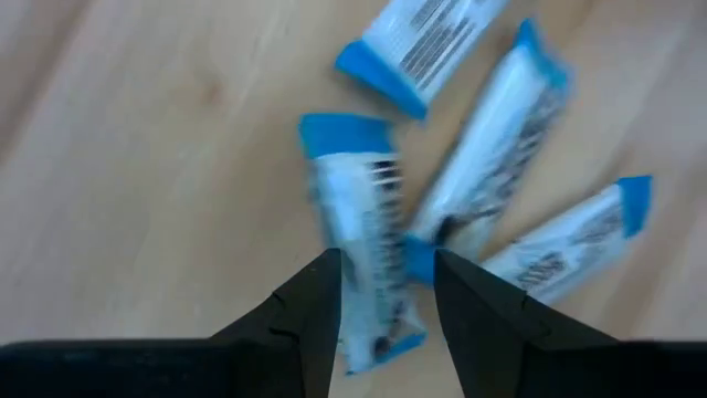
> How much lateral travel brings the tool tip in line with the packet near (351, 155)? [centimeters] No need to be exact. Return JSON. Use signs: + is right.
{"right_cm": -1}
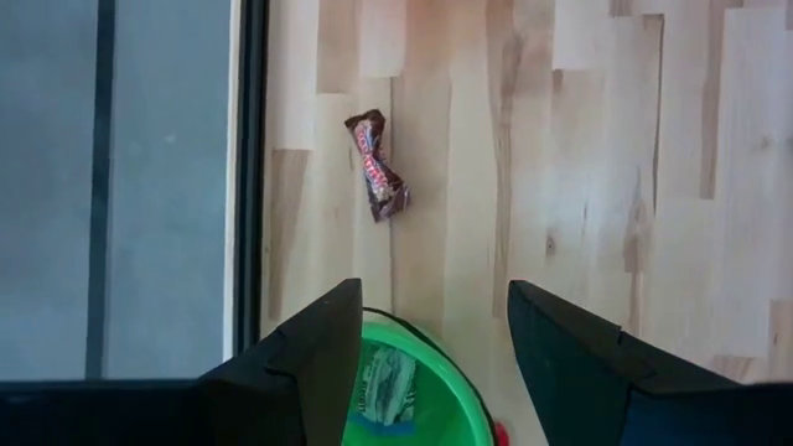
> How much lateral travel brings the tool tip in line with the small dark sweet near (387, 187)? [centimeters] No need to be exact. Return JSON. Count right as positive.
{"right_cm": -2}
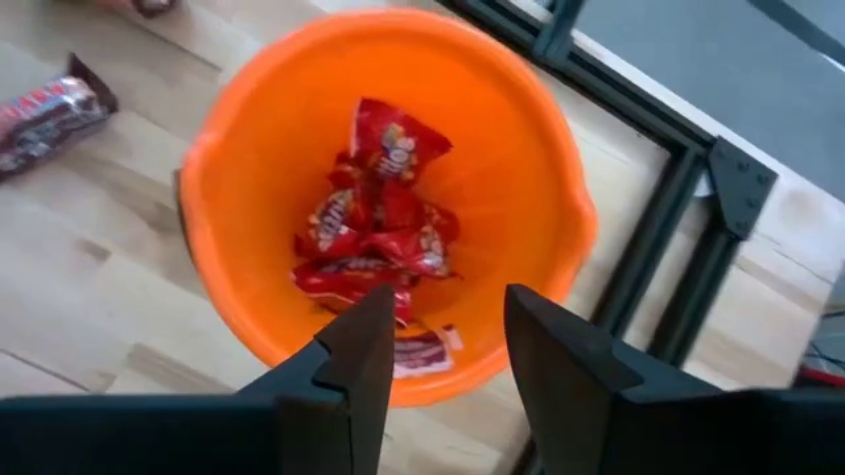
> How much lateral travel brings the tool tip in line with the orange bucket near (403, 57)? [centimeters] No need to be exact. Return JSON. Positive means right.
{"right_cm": -2}
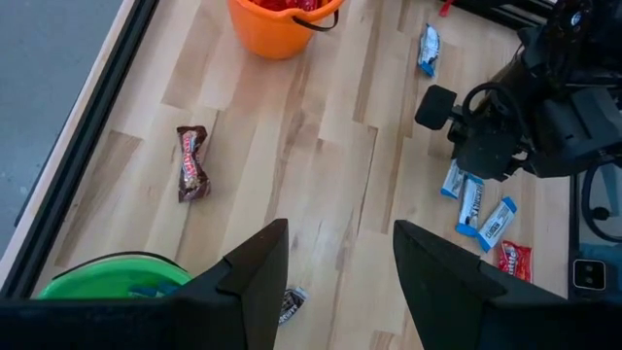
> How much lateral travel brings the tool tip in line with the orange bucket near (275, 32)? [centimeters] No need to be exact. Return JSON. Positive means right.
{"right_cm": -6}
